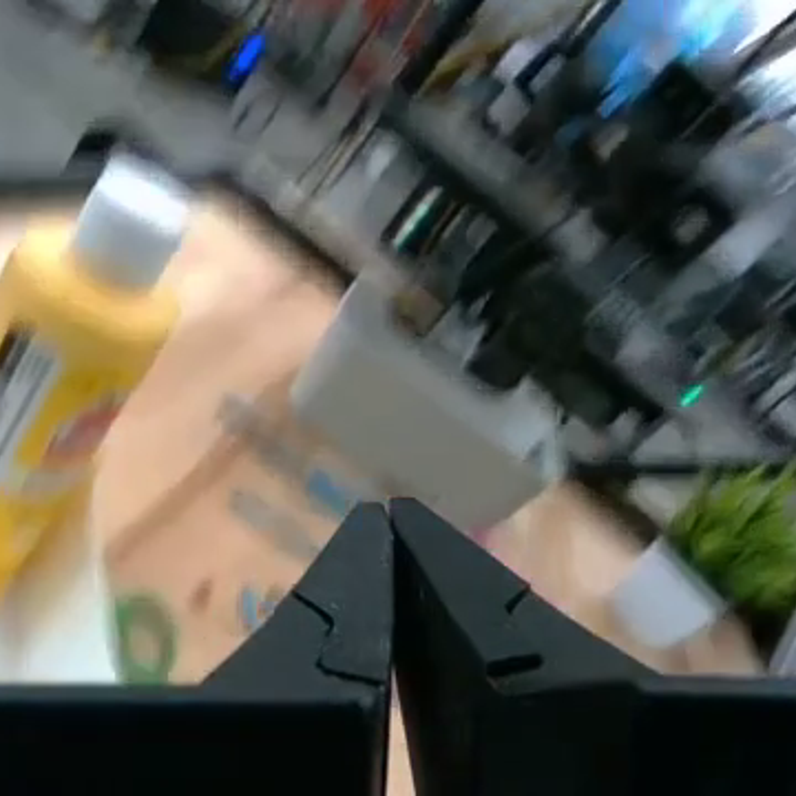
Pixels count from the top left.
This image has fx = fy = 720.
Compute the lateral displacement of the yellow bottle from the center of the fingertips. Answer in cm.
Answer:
left by 8.8
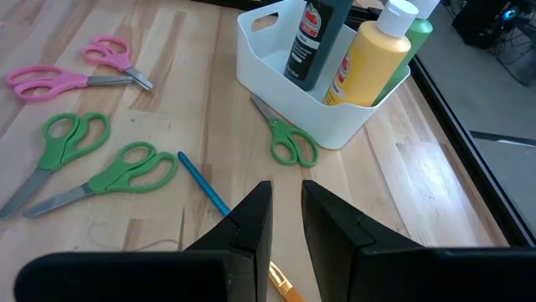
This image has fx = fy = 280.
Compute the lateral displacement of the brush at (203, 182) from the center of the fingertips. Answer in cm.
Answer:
left by 7.1
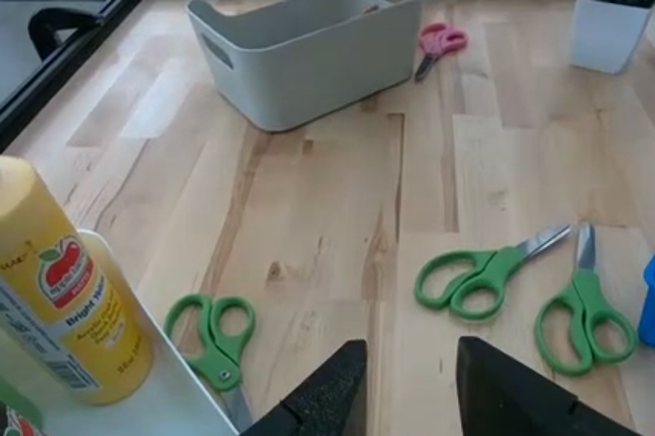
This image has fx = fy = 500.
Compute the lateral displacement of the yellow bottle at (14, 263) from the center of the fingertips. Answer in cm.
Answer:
left by 14.7
